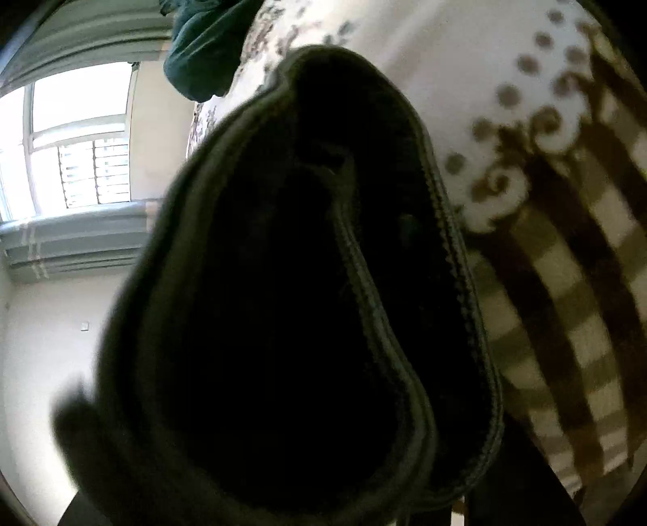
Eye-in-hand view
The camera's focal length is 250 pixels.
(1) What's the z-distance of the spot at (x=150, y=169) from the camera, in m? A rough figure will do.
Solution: That's 1.37 meters.
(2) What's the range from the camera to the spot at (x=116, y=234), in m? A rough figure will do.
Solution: Roughly 1.49 meters from the viewpoint.
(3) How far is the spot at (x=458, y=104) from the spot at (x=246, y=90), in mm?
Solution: My estimate is 365 millimeters.
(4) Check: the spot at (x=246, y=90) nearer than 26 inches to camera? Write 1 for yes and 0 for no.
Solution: 1
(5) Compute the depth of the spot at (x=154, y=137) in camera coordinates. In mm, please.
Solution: About 1201 millimeters.
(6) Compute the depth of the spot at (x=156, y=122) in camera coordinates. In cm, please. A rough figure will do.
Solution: It's roughly 112 centimeters from the lens.
